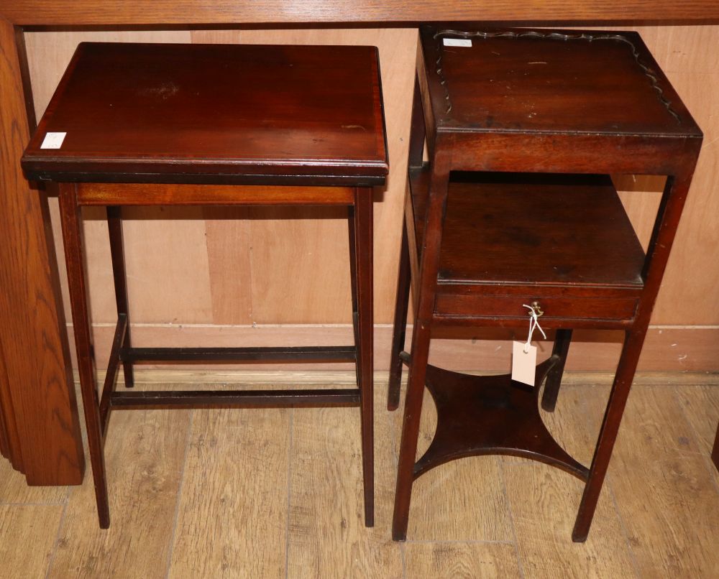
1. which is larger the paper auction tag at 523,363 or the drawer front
The drawer front is physically larger.
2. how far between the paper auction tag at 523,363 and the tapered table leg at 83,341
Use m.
Around 0.70 m.
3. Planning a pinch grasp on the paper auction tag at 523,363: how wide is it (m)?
Maybe 0.04 m.
